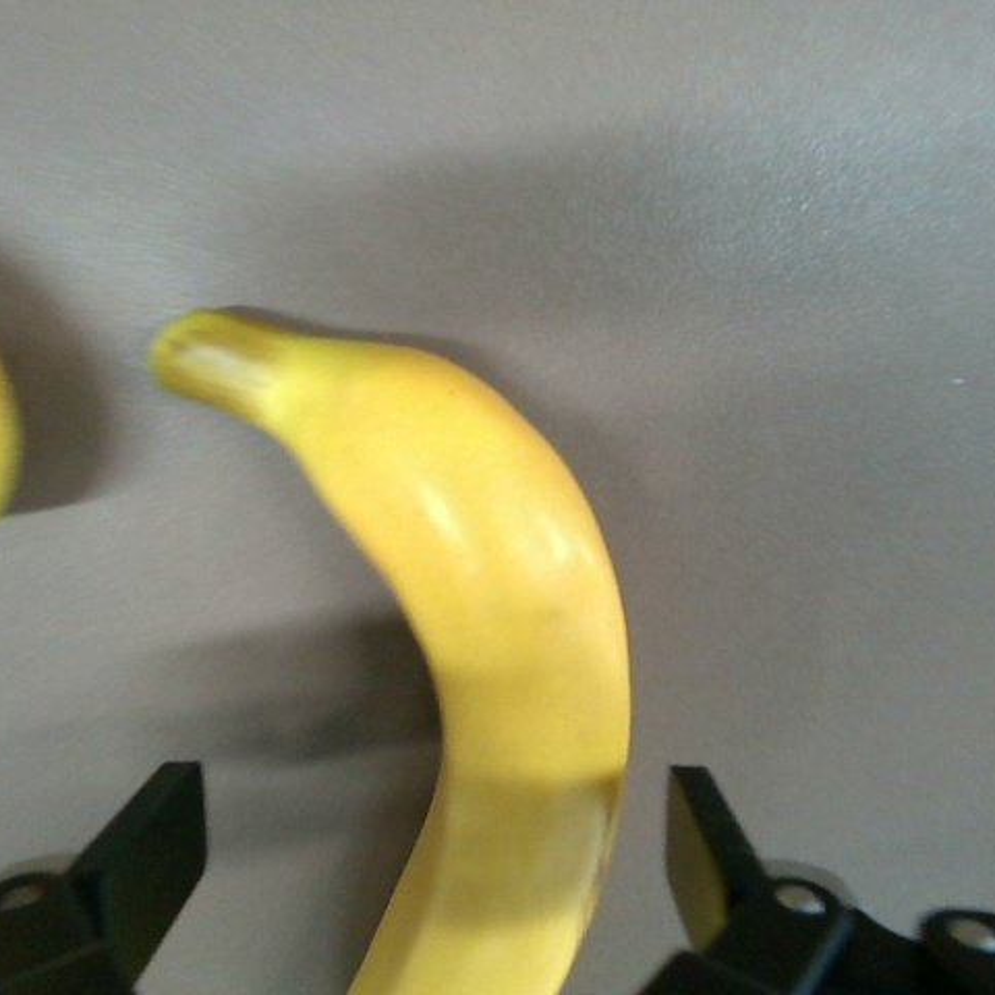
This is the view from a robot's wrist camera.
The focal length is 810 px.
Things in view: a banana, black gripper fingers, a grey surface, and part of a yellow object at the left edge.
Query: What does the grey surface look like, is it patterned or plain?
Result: Plain, with a slight grain
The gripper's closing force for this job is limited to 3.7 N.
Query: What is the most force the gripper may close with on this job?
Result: The gripper's closing force is limited to 3.7 N.
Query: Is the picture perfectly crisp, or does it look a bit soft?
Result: The picture looks a bit soft and slightly blurry.
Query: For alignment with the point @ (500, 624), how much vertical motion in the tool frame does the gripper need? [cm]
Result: 4.4cm up.
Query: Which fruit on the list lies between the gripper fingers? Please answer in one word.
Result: Banana
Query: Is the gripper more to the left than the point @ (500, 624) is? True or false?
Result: True.
